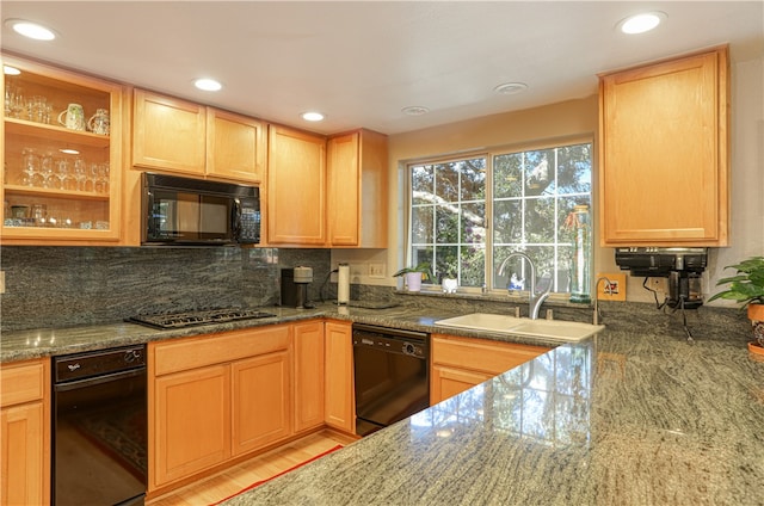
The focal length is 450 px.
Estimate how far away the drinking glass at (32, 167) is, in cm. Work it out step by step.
Endpoints: (31, 148), (30, 186)
Physical size ≈ 19.4 cm
Apparent size = √((31 − 30)² + (186 − 148)²) = 38 px
Distance from the camera = focal length × physical size ÷ apparent size = 450 × 19.4 ÷ 38 = 229.7 cm
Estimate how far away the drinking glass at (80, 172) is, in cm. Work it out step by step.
Endpoints: (79, 157), (81, 191)
Physical size ≈ 18.0 cm
Apparent size = √((81 − 79)² + (191 − 157)²) = 34 px
Distance from the camera = focal length × physical size ÷ apparent size = 450 × 18.0 ÷ 34 = 238.2 cm
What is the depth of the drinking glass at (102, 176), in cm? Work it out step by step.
Endpoints: (101, 163), (100, 193)
Physical size ≈ 16.2 cm
Apparent size = √((101 − 100)² + (193 − 163)²) = 30 px
Distance from the camera = focal length × physical size ÷ apparent size = 450 × 16.2 ÷ 30 = 243.0 cm
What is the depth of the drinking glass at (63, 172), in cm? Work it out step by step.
Endpoints: (62, 158), (62, 189)
Physical size ≈ 16.5 cm
Apparent size = 189 − 158 = 31 px
Distance from the camera = focal length × physical size ÷ apparent size = 450 × 16.5 ÷ 31 = 239.5 cm
